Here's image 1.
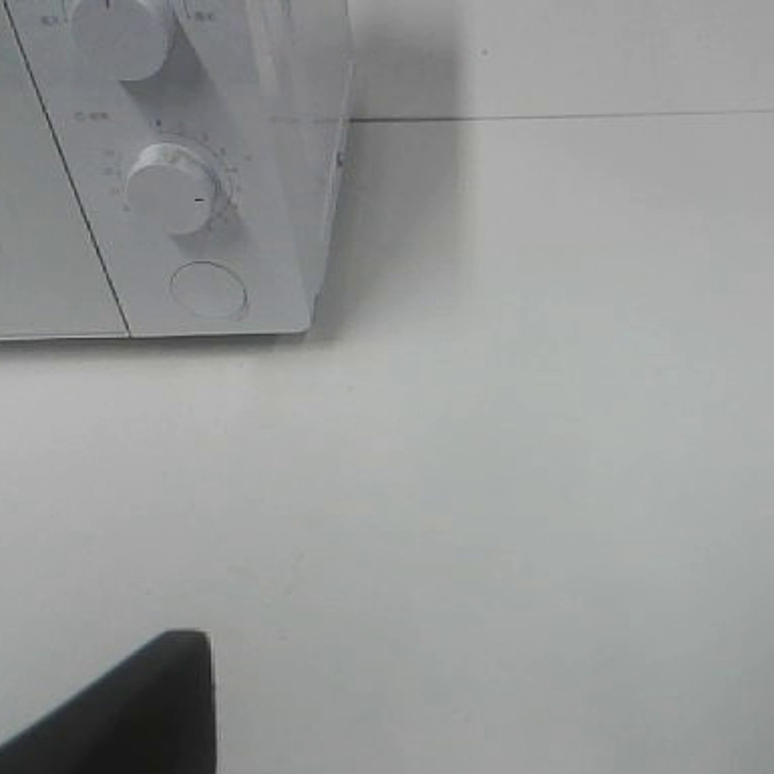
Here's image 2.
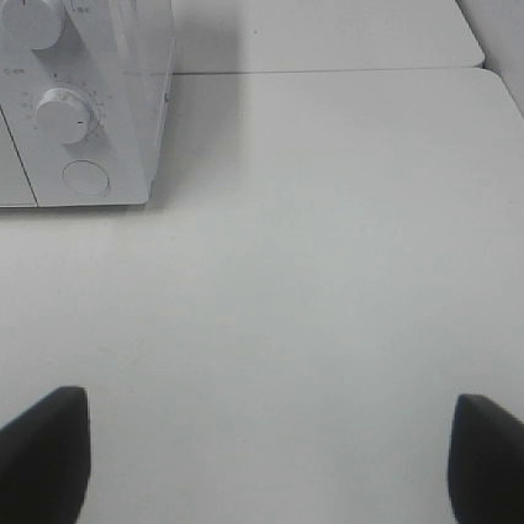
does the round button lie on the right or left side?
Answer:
Left
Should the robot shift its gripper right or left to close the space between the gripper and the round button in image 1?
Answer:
Left
